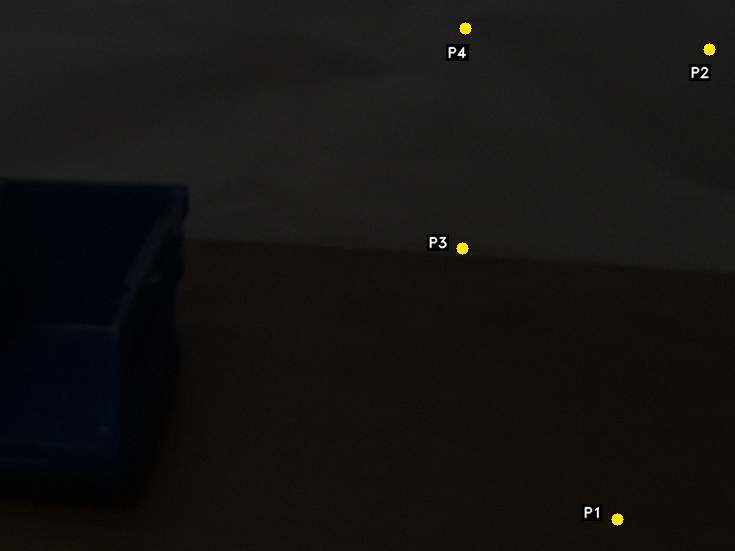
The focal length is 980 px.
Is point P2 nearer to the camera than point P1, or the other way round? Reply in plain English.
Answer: Closer: point P1
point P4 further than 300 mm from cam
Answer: Yep.
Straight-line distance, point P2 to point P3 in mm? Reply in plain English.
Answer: Just about 169 mm.
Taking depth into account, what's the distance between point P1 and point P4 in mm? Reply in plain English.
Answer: Close to 283 mm.
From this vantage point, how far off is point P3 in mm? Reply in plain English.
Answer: The camera is 616 mm from point P3.
